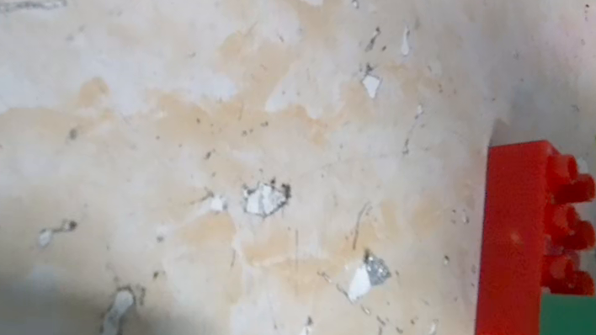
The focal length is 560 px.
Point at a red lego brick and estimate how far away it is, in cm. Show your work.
Position in the image: (536, 232)
Edge pixels: (482, 249), (577, 254)
Span in the image = √((577 − 482)² + (254 − 249)²) = 95 px
Actual span ≈ 2.9 cm
Depth = focal length × actual span / span in the image = 560 × 2.9 / 95 = 17.1 cm
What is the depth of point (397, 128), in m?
0.166
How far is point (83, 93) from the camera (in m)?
0.104
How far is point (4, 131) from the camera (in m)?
0.094
